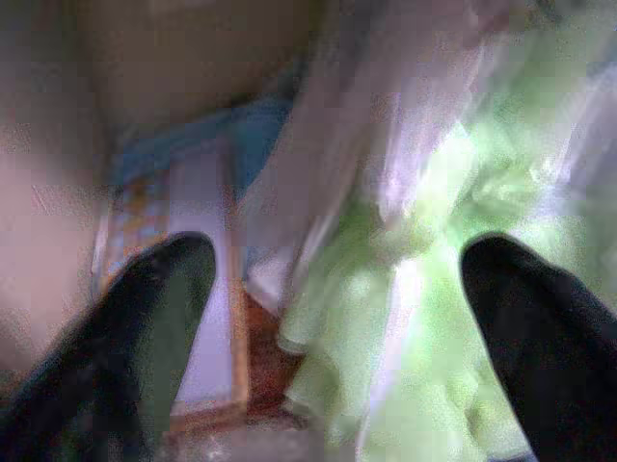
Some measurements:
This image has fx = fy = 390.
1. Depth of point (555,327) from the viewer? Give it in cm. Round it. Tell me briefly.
Point (555,327) sits 7 centimetres from the camera.
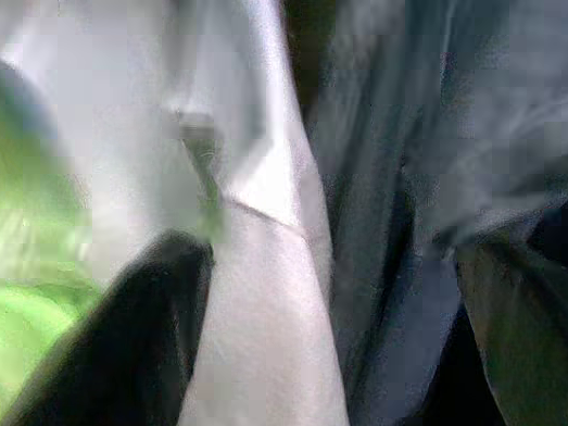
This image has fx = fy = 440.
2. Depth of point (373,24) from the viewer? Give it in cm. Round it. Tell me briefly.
Point (373,24) sits 27 centimetres from the camera.
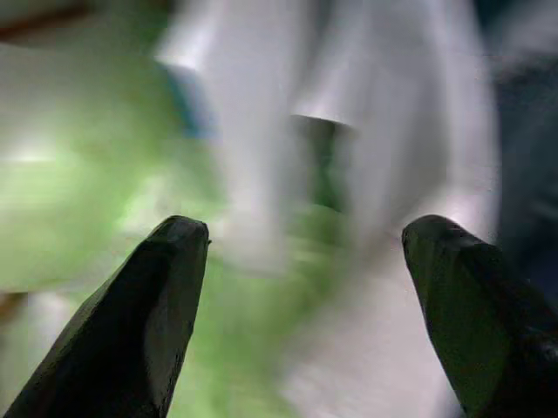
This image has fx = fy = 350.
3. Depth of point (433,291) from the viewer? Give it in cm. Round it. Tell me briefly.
Point (433,291) sits 9 centimetres from the camera.
